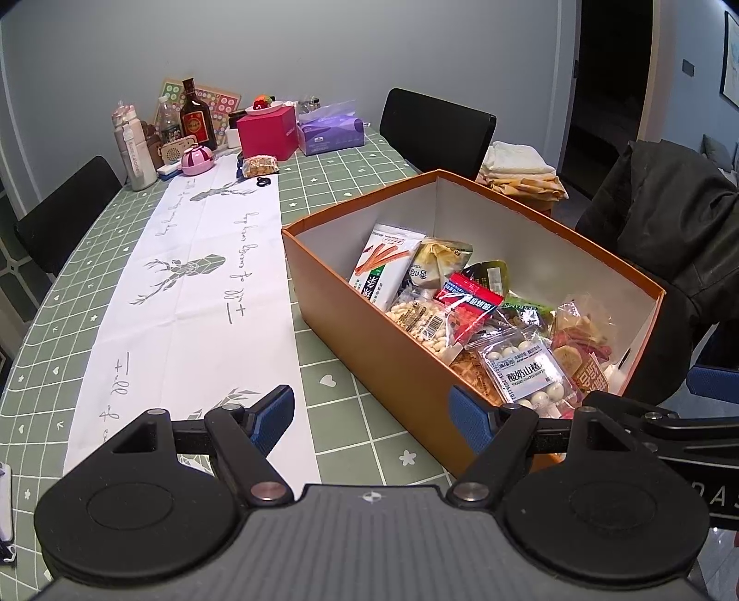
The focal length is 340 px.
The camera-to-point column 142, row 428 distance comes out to 0.08 meters.
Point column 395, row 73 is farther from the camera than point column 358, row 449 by 0.65 meters.
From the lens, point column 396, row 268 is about 0.34 meters away.
